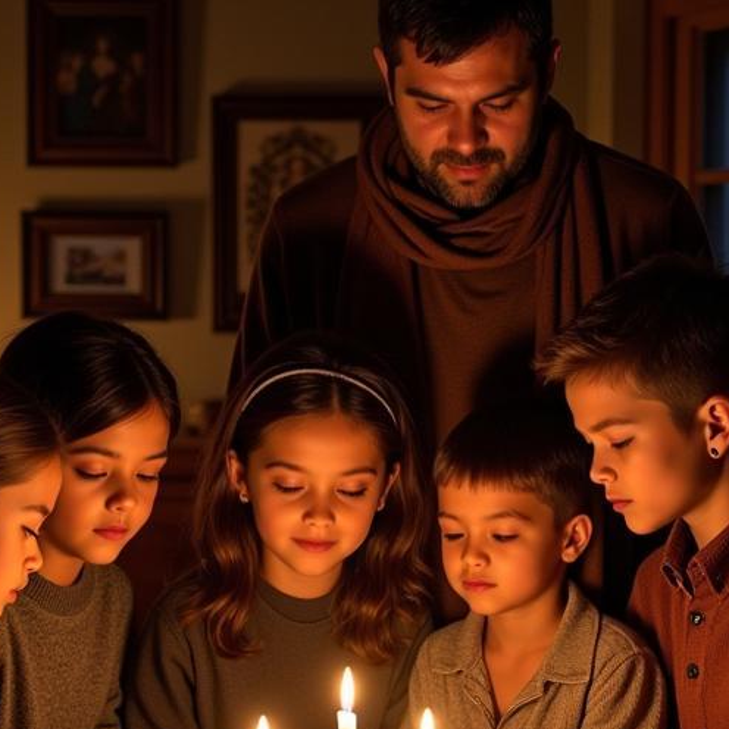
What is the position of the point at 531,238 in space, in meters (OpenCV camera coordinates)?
(0.20, -0.15, 2.38)

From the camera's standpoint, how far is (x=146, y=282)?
20.0 feet

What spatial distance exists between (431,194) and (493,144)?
0.12 metres

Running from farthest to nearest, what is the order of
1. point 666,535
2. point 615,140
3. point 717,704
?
point 615,140 > point 666,535 > point 717,704

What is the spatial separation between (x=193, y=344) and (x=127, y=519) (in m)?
3.98

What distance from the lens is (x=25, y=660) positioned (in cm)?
214

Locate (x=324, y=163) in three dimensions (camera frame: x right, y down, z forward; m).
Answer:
(-0.12, -0.62, 5.96)

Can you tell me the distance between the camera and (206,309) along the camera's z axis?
6.12 meters

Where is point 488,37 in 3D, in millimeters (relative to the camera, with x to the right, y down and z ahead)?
(145, -381, 2253)

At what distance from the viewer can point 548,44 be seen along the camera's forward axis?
7.60 feet

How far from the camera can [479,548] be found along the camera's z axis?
2.19 meters

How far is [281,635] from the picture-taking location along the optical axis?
2.27 metres

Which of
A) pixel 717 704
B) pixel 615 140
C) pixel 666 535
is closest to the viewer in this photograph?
pixel 717 704

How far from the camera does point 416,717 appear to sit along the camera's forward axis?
2238 mm

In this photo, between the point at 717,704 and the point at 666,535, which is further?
the point at 666,535

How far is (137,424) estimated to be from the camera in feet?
7.13

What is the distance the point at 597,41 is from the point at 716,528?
4.06 metres

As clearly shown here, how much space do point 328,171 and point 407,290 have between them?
0.22m

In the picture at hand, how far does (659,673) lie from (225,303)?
402 cm

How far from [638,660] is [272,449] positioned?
1.57 feet

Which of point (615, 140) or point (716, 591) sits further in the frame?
point (615, 140)

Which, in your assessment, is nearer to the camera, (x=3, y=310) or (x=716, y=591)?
(x=716, y=591)

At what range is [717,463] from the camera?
2.08 meters
